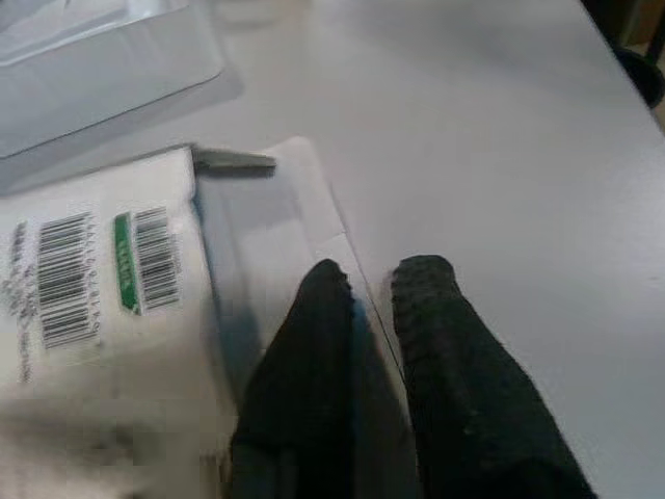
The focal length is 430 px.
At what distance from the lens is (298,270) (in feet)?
0.368

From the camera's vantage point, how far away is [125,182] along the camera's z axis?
112mm

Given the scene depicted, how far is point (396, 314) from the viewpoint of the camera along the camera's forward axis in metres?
0.090

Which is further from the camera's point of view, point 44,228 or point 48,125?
point 48,125

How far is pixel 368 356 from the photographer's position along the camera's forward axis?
0.099 meters

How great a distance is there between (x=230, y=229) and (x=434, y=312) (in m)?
0.067

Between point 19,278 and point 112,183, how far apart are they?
32 millimetres

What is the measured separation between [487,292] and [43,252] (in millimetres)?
107

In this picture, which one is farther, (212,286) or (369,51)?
(369,51)

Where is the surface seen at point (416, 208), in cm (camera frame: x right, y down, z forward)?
(2.3, -1.2, 12.0)

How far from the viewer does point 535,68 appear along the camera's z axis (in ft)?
0.465

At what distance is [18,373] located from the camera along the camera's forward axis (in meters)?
0.085

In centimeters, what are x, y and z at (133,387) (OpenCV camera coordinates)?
(-4.0, 2.7, 8.2)

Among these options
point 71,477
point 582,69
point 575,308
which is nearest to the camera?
point 71,477

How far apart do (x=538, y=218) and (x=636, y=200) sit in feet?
0.087

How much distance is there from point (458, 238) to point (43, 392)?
4.01 inches

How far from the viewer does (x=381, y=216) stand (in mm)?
120

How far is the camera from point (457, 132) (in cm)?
13.3

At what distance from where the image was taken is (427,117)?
0.137m

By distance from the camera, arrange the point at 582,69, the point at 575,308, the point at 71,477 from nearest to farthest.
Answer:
the point at 71,477 → the point at 575,308 → the point at 582,69

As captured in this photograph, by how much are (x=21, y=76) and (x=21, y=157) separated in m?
0.029

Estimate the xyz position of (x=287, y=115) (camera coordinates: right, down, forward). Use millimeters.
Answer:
(-17, -46, 144)
